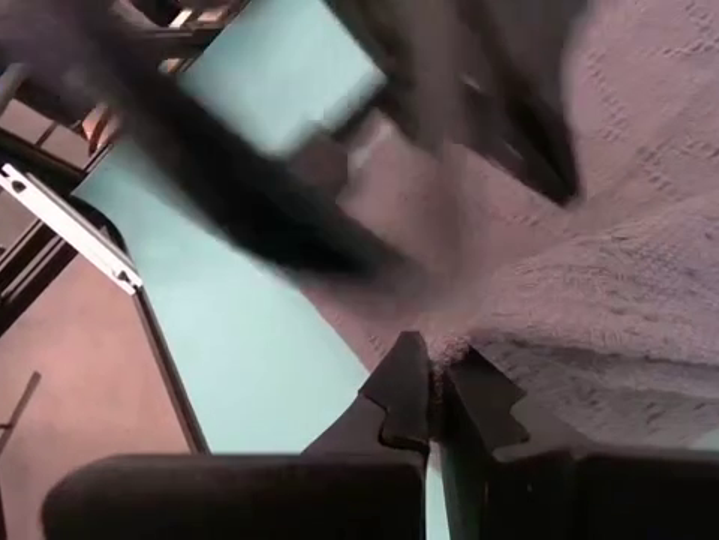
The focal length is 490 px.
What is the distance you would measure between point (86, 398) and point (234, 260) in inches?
61.70

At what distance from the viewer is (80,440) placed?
5.307ft

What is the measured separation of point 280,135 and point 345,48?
0.097 metres

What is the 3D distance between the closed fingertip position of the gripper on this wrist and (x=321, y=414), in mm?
253

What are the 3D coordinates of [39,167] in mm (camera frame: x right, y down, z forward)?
(-294, -94, 451)

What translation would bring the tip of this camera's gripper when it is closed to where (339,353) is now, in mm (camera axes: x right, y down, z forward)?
(-28, 41, 242)

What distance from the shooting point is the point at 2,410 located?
6.184ft

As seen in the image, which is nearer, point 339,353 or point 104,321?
point 339,353

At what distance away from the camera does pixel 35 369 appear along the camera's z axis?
1868 mm

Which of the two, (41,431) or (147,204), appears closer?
(147,204)

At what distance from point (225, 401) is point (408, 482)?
1.205 feet

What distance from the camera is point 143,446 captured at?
1.469 meters

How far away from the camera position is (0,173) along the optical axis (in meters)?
0.434

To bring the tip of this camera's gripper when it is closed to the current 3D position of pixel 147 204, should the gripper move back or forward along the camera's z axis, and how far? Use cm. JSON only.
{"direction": "forward", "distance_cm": 37.9}

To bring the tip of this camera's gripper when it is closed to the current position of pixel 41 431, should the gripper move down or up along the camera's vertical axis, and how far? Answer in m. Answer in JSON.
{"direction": "down", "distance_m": 0.553}

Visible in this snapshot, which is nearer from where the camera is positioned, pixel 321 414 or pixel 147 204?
pixel 321 414

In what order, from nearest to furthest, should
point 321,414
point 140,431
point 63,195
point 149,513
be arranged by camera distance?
point 149,513 < point 321,414 < point 63,195 < point 140,431

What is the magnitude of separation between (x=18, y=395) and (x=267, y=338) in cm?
197.3

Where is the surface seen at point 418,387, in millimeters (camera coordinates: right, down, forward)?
(9, 19, 76)

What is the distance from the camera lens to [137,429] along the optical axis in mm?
1505

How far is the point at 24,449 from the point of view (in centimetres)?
174.5

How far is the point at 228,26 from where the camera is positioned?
538 mm

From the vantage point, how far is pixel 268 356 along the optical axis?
0.372m

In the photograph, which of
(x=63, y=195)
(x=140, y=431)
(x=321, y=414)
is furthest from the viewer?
(x=140, y=431)

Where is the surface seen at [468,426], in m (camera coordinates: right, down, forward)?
(0.015, 0.022, 0.068)

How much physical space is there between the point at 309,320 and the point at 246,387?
0.071 meters

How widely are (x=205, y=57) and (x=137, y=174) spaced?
0.511ft
